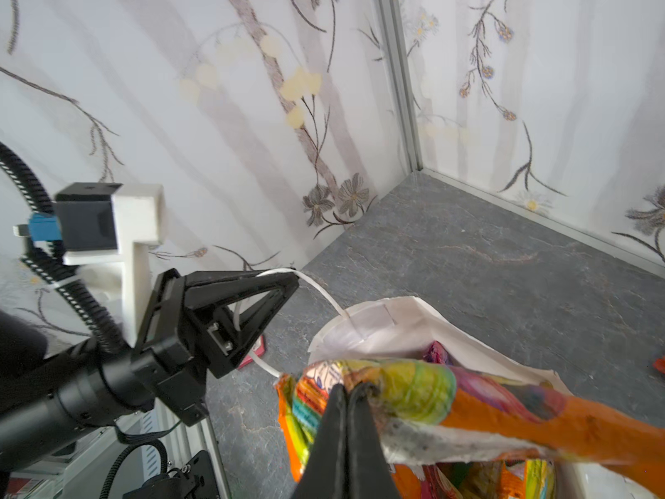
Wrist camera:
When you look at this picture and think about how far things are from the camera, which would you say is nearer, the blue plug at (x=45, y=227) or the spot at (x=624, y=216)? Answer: the blue plug at (x=45, y=227)
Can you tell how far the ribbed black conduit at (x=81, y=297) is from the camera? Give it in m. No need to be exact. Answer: around 0.17 m
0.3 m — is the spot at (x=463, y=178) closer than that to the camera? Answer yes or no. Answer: no
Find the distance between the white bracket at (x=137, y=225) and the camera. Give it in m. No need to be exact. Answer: around 0.17 m
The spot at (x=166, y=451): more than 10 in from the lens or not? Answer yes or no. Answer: yes
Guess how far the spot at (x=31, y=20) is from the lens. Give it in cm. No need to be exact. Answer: around 34 cm
